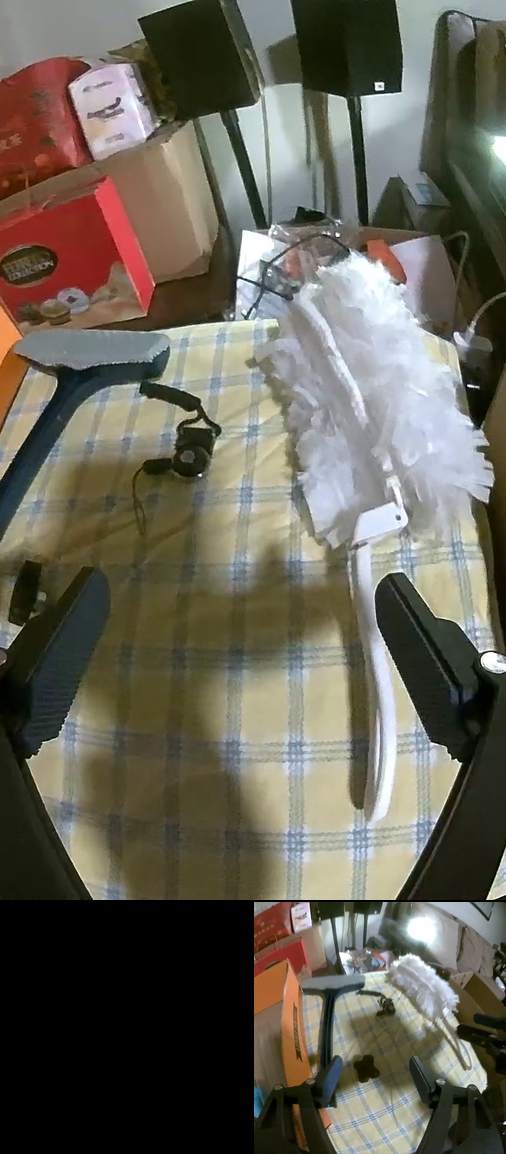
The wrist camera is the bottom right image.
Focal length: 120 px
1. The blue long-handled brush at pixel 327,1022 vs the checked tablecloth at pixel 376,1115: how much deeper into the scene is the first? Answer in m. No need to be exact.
About 0.07 metres
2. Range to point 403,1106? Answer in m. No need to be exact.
About 0.17 metres
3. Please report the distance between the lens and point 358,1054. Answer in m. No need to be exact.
About 0.21 metres
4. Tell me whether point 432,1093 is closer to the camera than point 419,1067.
Yes
